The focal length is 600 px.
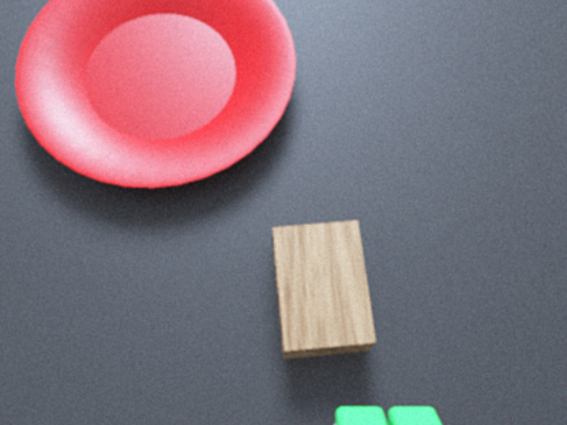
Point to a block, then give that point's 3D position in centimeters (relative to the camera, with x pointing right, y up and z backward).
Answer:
[322,289], at (1.7, -3.4, -26.3)

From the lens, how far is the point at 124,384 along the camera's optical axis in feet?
0.871

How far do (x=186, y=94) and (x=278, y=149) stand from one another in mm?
57

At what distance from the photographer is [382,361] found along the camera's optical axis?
0.271m

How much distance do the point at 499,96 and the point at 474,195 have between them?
6.2cm

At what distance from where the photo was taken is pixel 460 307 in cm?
28.1

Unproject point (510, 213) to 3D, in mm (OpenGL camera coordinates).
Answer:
(113, 0, -300)

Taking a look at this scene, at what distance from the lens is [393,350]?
0.273m

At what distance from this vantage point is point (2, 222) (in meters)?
0.295

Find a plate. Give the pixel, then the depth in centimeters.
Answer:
(156, 71), 32.5 centimeters

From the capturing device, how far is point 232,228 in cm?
29.5

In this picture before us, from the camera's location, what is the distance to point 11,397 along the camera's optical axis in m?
0.263

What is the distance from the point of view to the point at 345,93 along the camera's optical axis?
0.326 metres

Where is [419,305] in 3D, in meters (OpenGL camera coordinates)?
(0.064, -0.044, -0.281)

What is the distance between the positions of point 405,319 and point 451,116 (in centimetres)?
11.4
